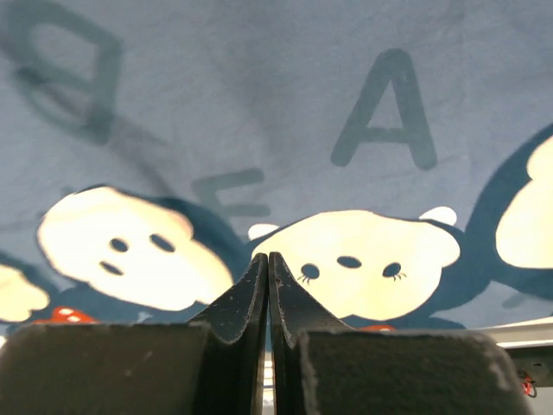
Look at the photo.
How much larger is the depth of the surface at x=220, y=33 than that of the surface at x=337, y=356? -> 101mm more distance.
Depth of the surface at x=453, y=108 from the viewer? -> Its depth is about 147mm.
Check whether the distance from the camera to the surface at x=487, y=158 is below 320mm. -> yes
How far is the surface at x=168, y=258 beyond the surface at x=485, y=218 as seen from the camera? -> by 49mm
Compute the norm of the vector from the surface at x=479, y=152 to the surface at x=337, y=356. -> approx 163mm
Is the surface at x=479, y=152 less than 300mm out from the lens? -> yes
